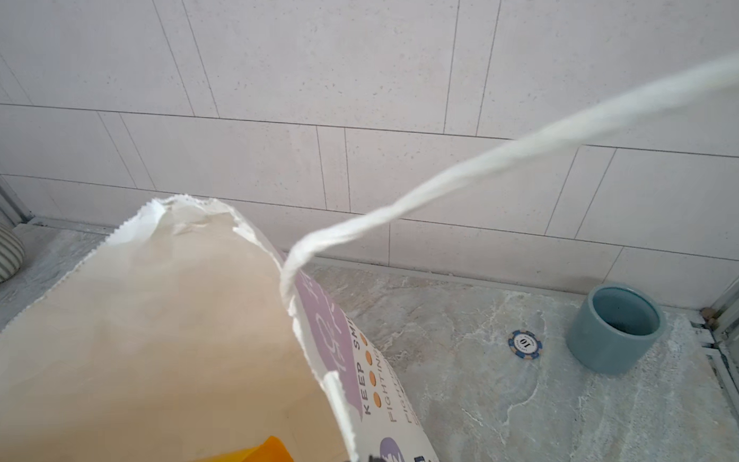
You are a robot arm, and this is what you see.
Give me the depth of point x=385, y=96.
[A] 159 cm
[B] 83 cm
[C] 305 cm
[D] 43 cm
D
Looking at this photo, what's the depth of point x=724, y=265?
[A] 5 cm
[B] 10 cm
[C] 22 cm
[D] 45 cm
D
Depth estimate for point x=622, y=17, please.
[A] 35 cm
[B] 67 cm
A
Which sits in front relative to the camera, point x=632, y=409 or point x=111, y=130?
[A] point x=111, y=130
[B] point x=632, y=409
B
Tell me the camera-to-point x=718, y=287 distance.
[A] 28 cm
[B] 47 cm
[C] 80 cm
B
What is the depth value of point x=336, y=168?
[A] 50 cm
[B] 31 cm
A
